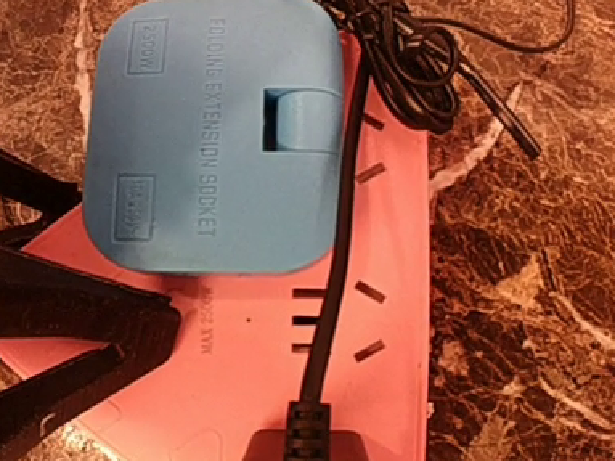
Operator: Depth to the spot at [538, 129], please. [cm] Answer in a sentence.
Robot: It's 16 centimeters away.
Operator: Can you tell how much farther the camera is from the spot at [143, 42] than from the spot at [8, 317] (cm)? Tell me briefly.
Robot: 4 centimeters behind.
Operator: Estimate depth: the spot at [612, 134]. [cm] Tell me briefly.
Robot: Estimated at 15 centimeters.
Operator: Estimate the distance between the camera and the spot at [382, 370]. [cm] Tell me briefly.
Robot: Looks like 12 centimeters.
Operator: Does the gap between the lens and the spot at [602, 7] exceed 7 centimeters? Return a boolean.
Robot: True
Operator: Is the camera more than 6.4 centimeters away from the spot at [40, 410]? Return a boolean.
Robot: True
